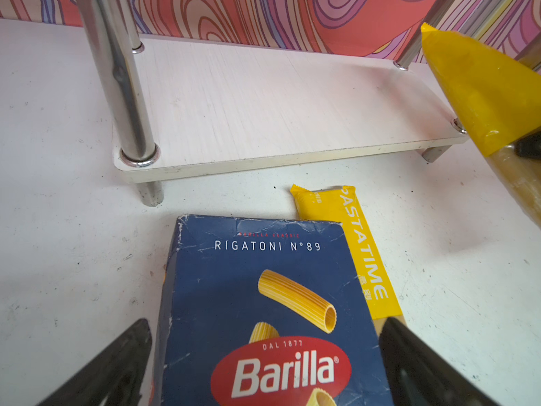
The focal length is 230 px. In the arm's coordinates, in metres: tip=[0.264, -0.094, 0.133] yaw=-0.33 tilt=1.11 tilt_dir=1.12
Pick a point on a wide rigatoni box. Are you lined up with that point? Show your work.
Wide rigatoni box: at (265, 337)
Spot straight below the gripper: (239, 351)
Gap right in the picture ≈ 0.016 m
Gap up in the picture ≈ 0.008 m
Picture right, in the arm's axes = (cos(yaw), sin(yaw)) = (cos(-0.33), sin(-0.33)) = (0.946, -0.324)
Picture up, in the arm's axes = (-sin(yaw), cos(yaw)) = (0.324, 0.946)
Move = gap right * picture right + gap up * picture up = 0.016 * (0.946, -0.324) + 0.008 * (0.324, 0.946) = (0.018, 0.002) m
New position = tip + move = (0.264, -0.094) + (0.018, 0.002) = (0.282, -0.092) m
Length of the move = sqrt(0.018^2 + 0.002^2) = 0.018 m
Lined up (within 0.02 m)? 0.018 < 0.02, so yes
